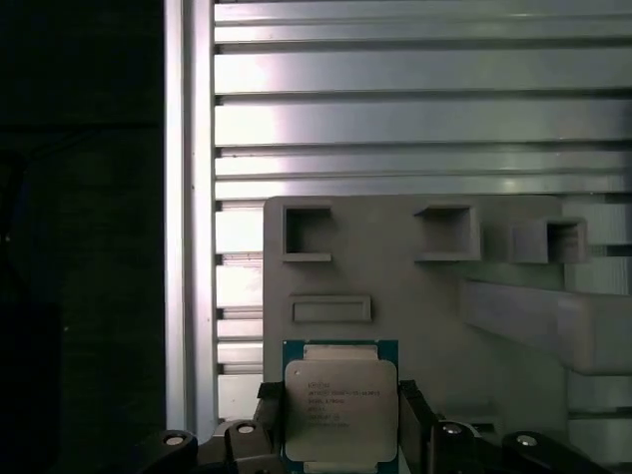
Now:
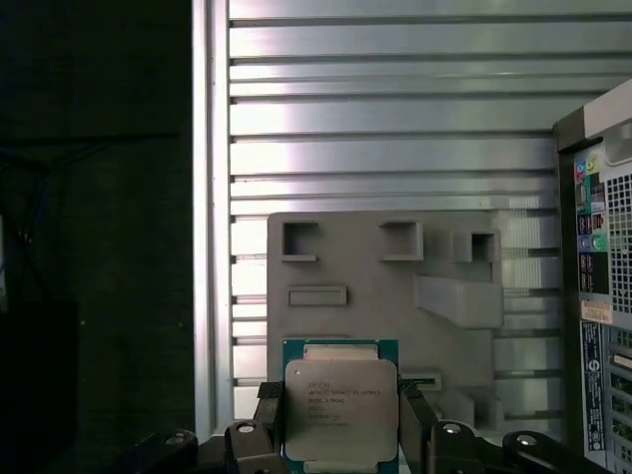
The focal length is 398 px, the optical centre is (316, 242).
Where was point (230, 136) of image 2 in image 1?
[214, 96]
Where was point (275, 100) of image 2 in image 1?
[273, 48]
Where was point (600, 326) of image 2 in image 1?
out of view
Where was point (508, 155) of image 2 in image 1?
[582, 121]
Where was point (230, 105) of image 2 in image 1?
[214, 55]
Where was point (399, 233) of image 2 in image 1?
[443, 223]
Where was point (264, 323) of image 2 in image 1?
[259, 345]
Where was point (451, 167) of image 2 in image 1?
[507, 137]
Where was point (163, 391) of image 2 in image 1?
[153, 403]
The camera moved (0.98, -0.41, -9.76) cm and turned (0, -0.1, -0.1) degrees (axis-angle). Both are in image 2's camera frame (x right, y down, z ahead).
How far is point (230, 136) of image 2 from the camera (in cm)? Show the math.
Match in image 1: (214, 96)
Lens distortion: small
With the camera's turn undone = (214, 96) rotated by (0, 0.1, 0.1) degrees = (215, 96)
Shift in y = 96 - 136 = -40 px
Pixels from centre = 96 - 242 = -146 px
Depth = (focal length × move down - pixels from centre × move ahead) / shift = (398 × (-0.41) - (-146) × (-9.76)) / (-40) = (-163.18 - 1424.96) / (-40) = -1588.14 / (-40) = 39.7 cm
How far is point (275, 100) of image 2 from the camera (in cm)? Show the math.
Match in image 1: (273, 48)
Lens distortion: small
With the camera's turn undone = (273, 48) rotated by (0, 0.1, 0.1) degrees = (274, 48)
Shift in y = 48 - 100 = -52 px
Pixels from centre = 48 - 242 = -194 px
Depth = (focal length × move down - pixels from centre × move ahead) / shift = (398 × (-0.41) - (-194) × (-9.76)) / (-52) = (-163.18 - 1893.44) / (-52) = -2056.62 / (-52) = 39.6 cm
